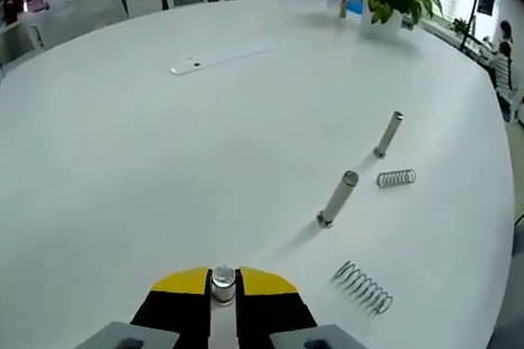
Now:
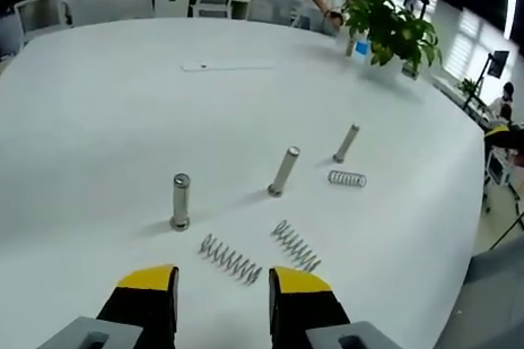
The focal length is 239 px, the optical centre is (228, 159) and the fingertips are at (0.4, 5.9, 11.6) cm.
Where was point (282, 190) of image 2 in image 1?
[334, 217]
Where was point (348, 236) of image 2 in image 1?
[412, 253]
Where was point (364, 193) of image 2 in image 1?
[415, 191]
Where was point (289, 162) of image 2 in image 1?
[344, 191]
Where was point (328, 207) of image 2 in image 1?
[385, 223]
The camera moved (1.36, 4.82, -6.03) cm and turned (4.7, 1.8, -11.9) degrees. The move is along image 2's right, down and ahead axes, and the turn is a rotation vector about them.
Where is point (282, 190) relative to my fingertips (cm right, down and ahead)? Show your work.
Same point in image 1: (334, 217)
Lens distortion: large, but it has little effect on this depth
With the camera's turn undone = (334, 217) rotated by (-4.7, -1.8, 11.9) degrees = (312, 258)
Shift in y = 258 - 190 = 68 px
Pixels from centre = 258 - 159 = 99 px
Depth = (focal length * move down - pixels from centre * move ahead) / shift = (239 * 4.82 - 99 * (-6.03)) / 68 = (1151.98 - (-596.97)) / 68 = 1748.95 / 68 = 25.7 cm
Right of the camera: about 6.0 cm
Down from the camera: about 3.3 cm
Offset = (right, down, depth) - fingertips = (6.0, 3.3, 25.7) - (0.4, 5.9, 11.6) = (5.6, -2.6, 14.1) cm
Would the fingertips close on that exact spot? no
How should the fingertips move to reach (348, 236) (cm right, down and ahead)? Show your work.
Same point in image 1: (412, 253)
Lens distortion: too large to triangulate
Depth by eye: about 21.4 cm
Right of the camera: about 12.4 cm
Down from the camera: about 7.9 cm
Offset = (right, down, depth) - fingertips = (12.4, 7.9, 21.4) - (0.4, 5.9, 11.6) = (12.0, 2.0, 9.8) cm
Would the fingertips close on that exact spot? no
